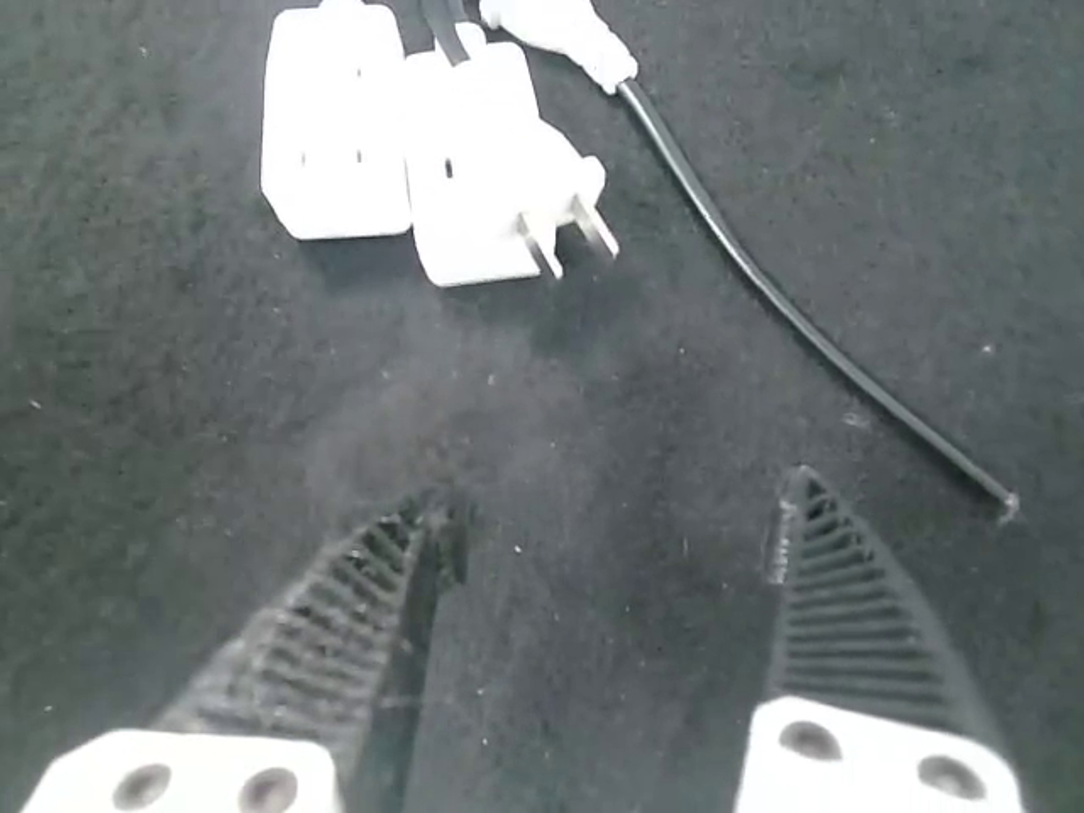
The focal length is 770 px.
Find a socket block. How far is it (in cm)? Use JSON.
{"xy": [334, 124], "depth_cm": 16.6}
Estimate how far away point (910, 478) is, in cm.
17.0
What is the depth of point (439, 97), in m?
0.169
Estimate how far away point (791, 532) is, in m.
0.116
